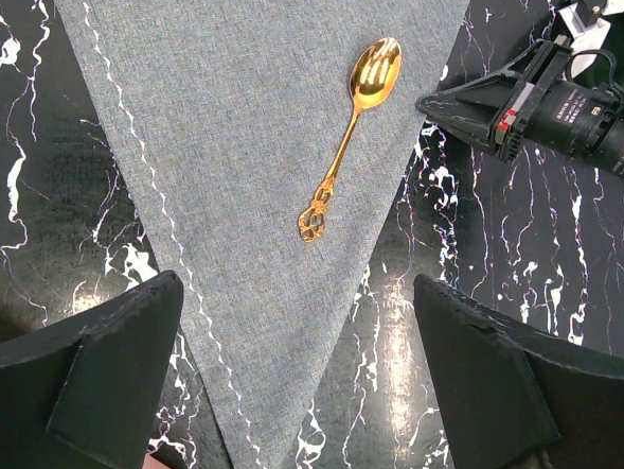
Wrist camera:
Which direction and how far sideways to align the fingertips with the spoon at pixel (375,70)? (in meters) No need to be exact. Answer in JSON. Positive means right.
=> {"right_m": 0.07}
How far in front of the tool tip does the cloth at pixel (215,70) sit along the tool axis, ignoring sideways offset? (in meters) No need to be exact. Answer in JSON.
=> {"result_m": 0.25}
Are you pointing at the cloth at pixel (215,70) closely enough that the miss is under 0.04 metres? Answer in JSON.
=> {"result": false}
I'd like the distance from the camera to the spoon at pixel (375,70). (in meters) No need to be exact. Answer in JSON.
=> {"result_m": 0.38}
